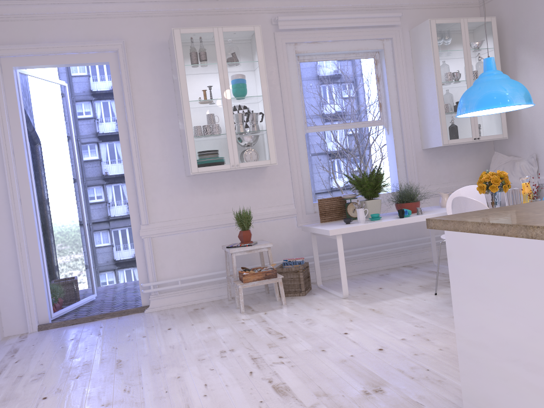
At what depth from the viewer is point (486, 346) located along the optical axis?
1994 millimetres

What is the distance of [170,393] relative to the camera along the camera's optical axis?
287 centimetres

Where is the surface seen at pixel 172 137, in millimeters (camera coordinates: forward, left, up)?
(5040, 964, 644)

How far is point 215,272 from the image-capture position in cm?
510

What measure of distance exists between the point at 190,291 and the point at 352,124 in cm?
248

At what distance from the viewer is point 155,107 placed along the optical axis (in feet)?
16.4

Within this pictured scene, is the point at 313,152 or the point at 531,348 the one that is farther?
the point at 313,152

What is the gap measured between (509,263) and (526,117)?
428 centimetres

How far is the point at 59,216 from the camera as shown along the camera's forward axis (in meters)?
5.33

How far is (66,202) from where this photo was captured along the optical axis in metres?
5.48

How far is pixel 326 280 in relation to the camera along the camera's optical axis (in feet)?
17.7

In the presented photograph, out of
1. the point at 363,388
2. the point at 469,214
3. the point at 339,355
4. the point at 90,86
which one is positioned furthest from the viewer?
the point at 90,86

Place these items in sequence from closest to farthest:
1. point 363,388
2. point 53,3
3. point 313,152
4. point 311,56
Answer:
1. point 363,388
2. point 53,3
3. point 311,56
4. point 313,152

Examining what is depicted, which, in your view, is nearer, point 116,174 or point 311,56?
point 311,56

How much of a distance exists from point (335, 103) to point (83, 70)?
14.3 feet

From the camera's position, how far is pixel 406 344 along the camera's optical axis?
10.4 feet

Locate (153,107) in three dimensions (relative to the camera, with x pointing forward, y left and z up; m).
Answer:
(4.99, 1.13, 0.92)

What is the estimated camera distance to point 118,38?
4.90 m

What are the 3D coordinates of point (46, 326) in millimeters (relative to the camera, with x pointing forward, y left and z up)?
(4747, 2041, -1111)

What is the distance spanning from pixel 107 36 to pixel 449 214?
350cm

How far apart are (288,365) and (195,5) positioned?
3605 mm

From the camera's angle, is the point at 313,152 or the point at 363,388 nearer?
the point at 363,388

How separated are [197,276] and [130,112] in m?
1.68
